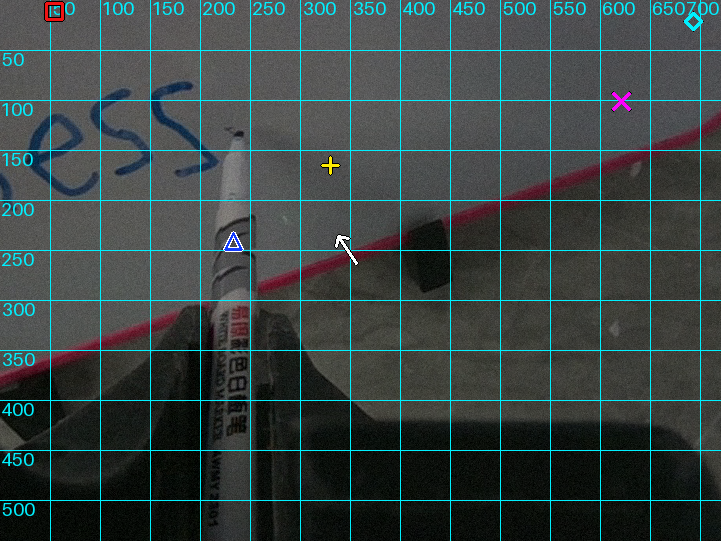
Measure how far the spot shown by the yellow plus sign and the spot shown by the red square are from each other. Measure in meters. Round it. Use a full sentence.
The segment joining the spot shown by the yellow plus sign and the spot shown by the red square has a length of 0.09 m.
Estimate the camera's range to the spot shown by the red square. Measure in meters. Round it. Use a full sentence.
The distance from the camera to the spot shown by the red square comes out to 0.15 m.
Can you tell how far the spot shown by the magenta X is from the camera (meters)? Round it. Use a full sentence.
From the viewpoint of this photo, the spot shown by the magenta X is 0.23 m away.
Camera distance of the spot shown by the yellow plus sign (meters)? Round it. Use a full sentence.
The camera is separated from the spot shown by the yellow plus sign by 0.21 m.
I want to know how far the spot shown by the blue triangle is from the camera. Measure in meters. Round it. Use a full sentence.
Looking through the camera, the spot shown by the blue triangle is about 0.15 m away.
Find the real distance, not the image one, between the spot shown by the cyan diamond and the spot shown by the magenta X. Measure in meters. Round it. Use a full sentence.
Measured in 3D, the distance from the spot shown by the cyan diamond to the spot shown by the magenta X is 0.03 m.
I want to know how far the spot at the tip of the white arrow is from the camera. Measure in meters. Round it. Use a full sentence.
The estimated depth of the spot at the tip of the white arrow from the camera is 0.23 m.
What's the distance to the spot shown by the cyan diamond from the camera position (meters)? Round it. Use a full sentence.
The scene depth at the spot shown by the cyan diamond is 0.22 m.
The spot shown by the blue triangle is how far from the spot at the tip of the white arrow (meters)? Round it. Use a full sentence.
Measured in 3D, the distance from the spot at the tip of the white arrow to the spot shown by the blue triangle is 0.09 m.
